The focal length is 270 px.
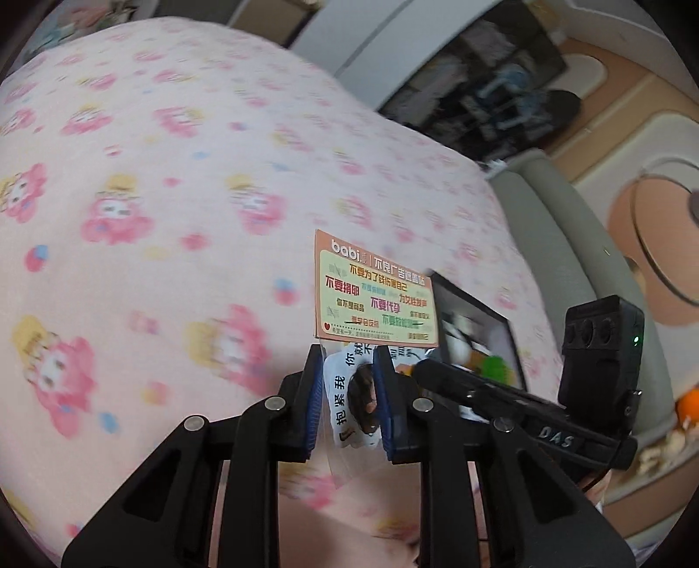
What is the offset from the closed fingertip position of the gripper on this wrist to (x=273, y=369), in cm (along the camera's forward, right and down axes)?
(13.0, -7.6, 5.2)

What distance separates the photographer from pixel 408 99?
1562 mm

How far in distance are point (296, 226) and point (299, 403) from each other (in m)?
0.32

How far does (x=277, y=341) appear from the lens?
278 mm

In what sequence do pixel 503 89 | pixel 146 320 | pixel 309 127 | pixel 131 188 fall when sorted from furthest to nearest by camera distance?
pixel 503 89 > pixel 309 127 > pixel 131 188 > pixel 146 320

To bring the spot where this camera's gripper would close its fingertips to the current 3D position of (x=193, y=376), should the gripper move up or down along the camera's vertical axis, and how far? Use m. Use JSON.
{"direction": "down", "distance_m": 0.049}

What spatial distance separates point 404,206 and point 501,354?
0.43m

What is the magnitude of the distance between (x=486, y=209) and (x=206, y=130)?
108.0cm

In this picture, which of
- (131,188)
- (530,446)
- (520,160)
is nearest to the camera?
(530,446)

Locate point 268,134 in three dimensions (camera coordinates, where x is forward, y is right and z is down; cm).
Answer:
(42.7, -14.6, -27.9)

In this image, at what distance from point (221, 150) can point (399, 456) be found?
1.419ft

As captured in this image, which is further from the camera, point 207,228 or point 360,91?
point 360,91

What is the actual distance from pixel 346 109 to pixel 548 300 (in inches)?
40.73

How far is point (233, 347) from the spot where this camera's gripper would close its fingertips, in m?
0.16

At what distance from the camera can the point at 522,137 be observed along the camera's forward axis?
1624 mm

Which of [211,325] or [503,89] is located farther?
[503,89]

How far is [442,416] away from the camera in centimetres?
7.1

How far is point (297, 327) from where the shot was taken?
301mm

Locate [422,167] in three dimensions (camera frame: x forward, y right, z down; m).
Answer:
(0.954, 0.295, -0.462)

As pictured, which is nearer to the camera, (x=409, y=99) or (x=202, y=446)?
(x=202, y=446)

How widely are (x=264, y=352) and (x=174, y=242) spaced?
0.507ft

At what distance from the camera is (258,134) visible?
16.12 inches

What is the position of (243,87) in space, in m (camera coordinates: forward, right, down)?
(0.466, -0.242, -0.460)

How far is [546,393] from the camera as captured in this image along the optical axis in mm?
530

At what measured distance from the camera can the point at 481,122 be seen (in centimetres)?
162.4

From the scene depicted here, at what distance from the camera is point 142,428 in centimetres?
15.0

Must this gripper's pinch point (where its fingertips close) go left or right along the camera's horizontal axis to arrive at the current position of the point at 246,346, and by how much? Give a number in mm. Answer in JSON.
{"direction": "left", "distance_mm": 102}
